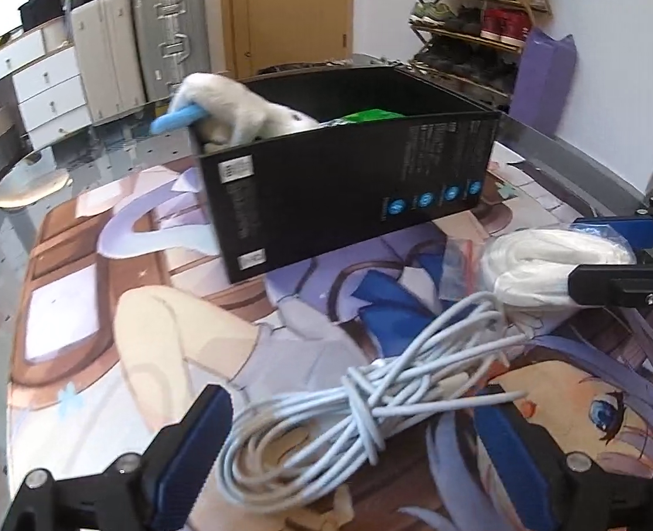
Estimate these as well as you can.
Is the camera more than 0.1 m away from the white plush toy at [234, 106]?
Yep.
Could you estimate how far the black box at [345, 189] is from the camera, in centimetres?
18.1
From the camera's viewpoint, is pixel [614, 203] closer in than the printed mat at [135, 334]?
Nope.
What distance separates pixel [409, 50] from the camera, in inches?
76.2
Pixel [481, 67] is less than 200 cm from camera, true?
Yep.
